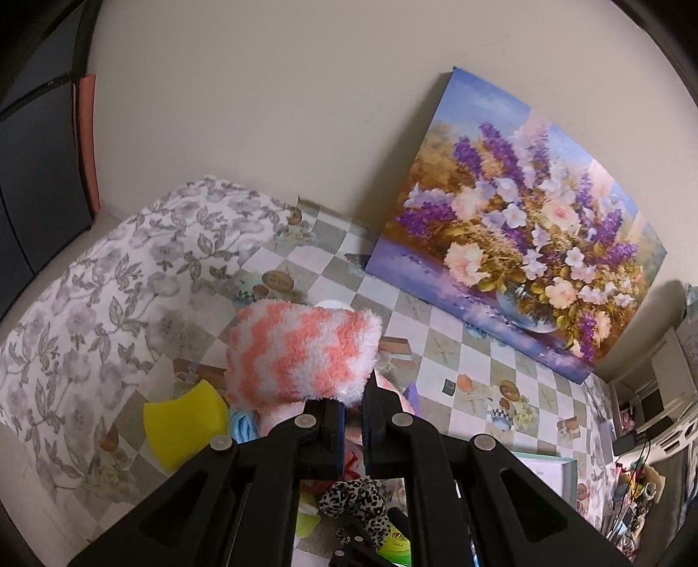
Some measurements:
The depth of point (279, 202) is 0.549 m.
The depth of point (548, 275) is 0.374 m.
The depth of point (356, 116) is 0.405 m.
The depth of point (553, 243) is 0.349 m.
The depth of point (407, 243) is 0.428 m.
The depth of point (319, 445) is 0.070 m.
